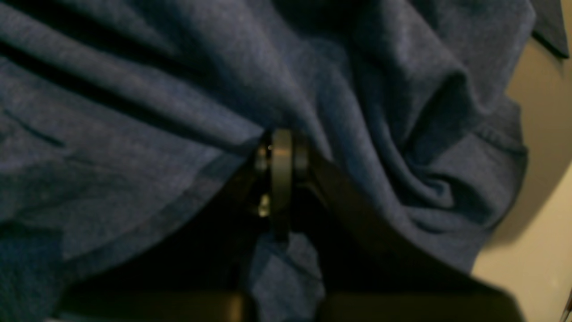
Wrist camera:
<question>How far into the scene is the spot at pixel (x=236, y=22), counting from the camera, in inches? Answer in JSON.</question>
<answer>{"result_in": 3.6}</answer>
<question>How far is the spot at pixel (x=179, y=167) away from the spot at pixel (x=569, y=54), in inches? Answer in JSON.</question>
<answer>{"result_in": 9.7}</answer>
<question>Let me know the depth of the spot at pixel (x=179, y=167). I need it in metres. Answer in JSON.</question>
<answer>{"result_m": 0.102}</answer>
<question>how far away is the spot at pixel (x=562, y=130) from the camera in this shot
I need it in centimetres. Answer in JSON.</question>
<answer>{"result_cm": 16.4}</answer>
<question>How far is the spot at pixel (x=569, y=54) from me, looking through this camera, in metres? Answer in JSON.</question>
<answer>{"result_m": 0.156}</answer>
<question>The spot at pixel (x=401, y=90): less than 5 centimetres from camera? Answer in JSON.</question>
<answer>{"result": false}</answer>
